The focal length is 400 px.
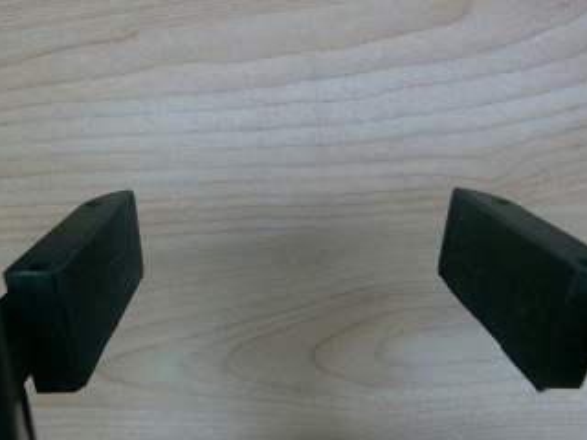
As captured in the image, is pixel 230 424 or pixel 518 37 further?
pixel 518 37

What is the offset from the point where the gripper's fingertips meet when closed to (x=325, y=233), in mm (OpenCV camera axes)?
(9, 3, 28)

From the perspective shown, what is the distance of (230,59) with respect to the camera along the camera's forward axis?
15.1 centimetres

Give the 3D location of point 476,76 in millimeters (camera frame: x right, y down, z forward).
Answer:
(66, -52, 149)

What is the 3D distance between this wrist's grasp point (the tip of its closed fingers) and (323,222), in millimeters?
30

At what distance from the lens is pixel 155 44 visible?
0.498 feet

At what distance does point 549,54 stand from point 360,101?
7.0 cm

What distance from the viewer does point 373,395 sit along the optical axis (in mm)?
132

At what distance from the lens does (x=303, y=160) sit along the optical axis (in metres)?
0.144

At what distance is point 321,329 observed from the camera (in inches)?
5.32

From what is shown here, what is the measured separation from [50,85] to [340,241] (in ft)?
0.418

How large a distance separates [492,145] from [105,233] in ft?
0.425

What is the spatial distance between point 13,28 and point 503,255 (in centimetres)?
19.2

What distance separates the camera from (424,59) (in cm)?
15.0

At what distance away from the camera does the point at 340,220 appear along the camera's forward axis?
0.141 meters

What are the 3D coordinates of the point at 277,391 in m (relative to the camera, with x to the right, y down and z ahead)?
(-0.005, 0.057, 0.132)

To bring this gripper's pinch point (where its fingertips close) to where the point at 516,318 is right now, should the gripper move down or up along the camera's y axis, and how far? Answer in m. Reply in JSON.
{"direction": "down", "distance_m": 0.017}

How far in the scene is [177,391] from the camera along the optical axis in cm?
13.2

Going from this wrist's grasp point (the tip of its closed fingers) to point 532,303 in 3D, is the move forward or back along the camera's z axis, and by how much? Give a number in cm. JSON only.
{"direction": "back", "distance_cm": 3.5}

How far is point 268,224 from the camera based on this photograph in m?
0.141

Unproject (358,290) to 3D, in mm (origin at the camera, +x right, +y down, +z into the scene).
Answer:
(22, 24, 137)

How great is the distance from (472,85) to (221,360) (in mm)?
132
